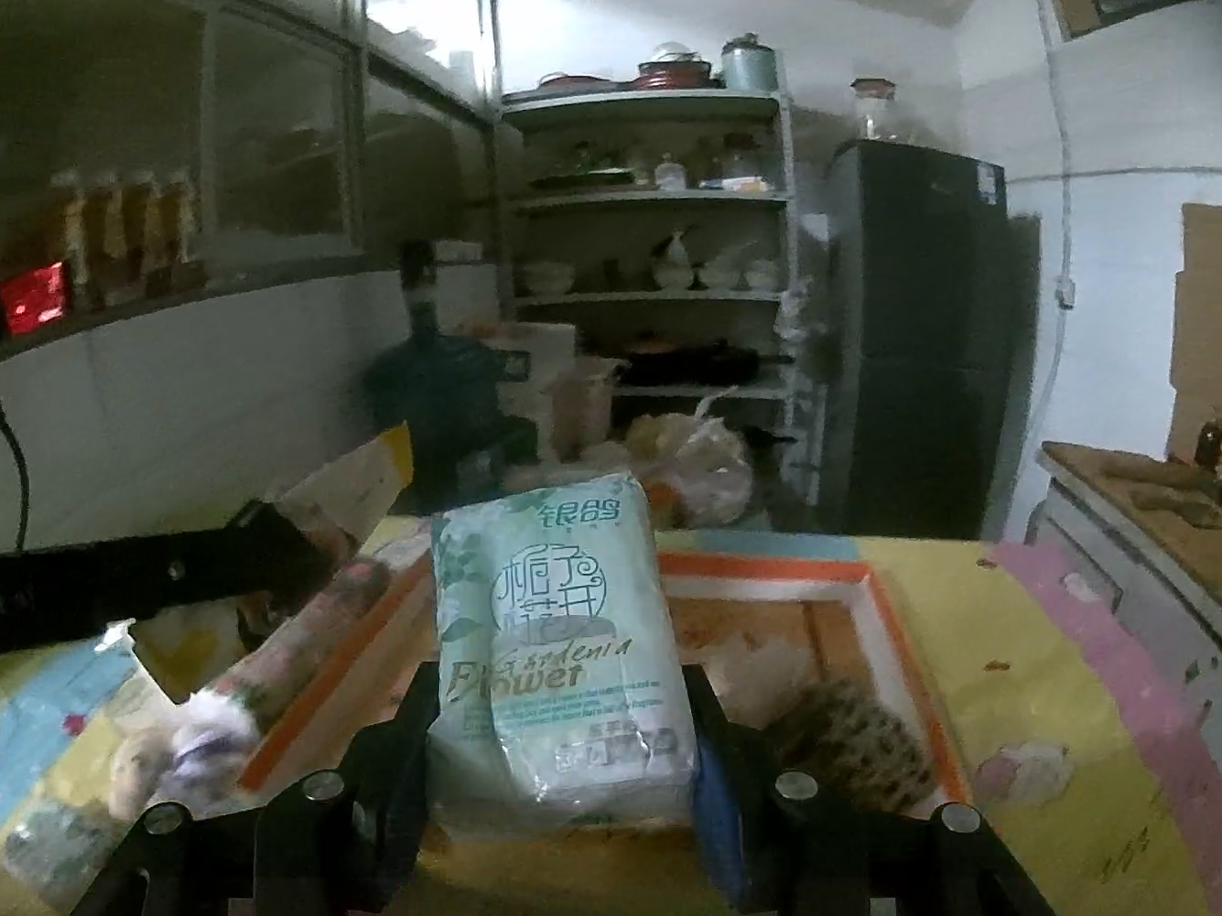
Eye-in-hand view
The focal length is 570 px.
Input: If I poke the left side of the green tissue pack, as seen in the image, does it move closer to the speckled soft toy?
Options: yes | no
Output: yes
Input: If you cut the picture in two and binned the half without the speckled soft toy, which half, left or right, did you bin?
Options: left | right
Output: left
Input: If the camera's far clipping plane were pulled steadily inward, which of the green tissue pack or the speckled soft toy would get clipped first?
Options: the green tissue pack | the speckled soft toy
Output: the speckled soft toy
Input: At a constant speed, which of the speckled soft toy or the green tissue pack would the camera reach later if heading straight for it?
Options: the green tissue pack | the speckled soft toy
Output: the speckled soft toy
